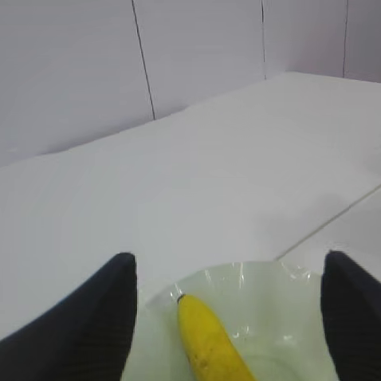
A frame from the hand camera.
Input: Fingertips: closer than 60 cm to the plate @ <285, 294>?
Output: yes
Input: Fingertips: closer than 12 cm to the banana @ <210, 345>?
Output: no
